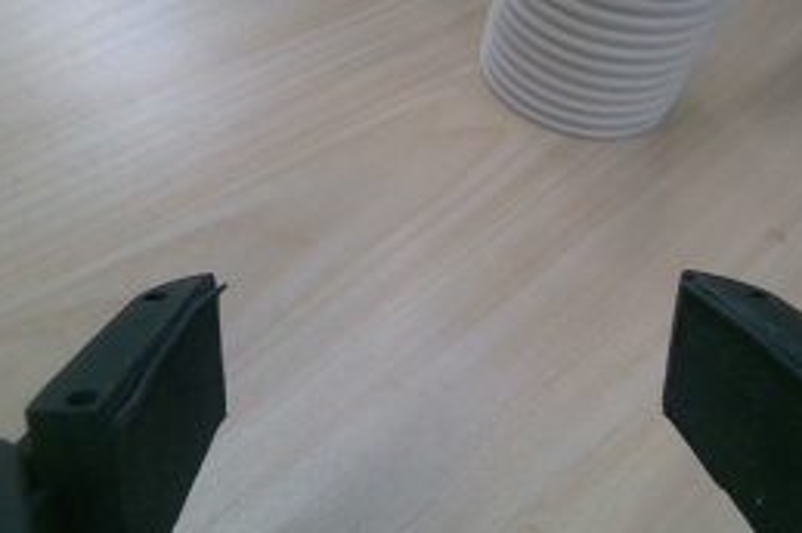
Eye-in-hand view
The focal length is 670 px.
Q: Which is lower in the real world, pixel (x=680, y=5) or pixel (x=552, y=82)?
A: Pixel (x=552, y=82)
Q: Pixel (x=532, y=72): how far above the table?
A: 0.7 inches
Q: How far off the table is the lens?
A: 6.0 inches
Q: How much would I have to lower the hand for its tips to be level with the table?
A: 2.3 inches
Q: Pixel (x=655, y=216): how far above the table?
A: 0.0 inches
